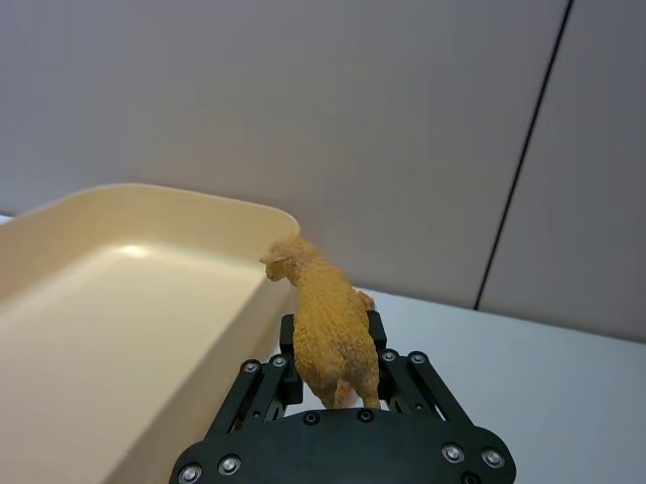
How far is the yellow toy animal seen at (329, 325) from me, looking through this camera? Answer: About 15.5 centimetres
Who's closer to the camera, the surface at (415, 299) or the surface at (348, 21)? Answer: The surface at (348, 21)
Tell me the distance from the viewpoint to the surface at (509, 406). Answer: About 32.7 centimetres
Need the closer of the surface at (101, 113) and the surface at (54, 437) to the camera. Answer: The surface at (54, 437)
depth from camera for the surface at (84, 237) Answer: About 43.6 centimetres
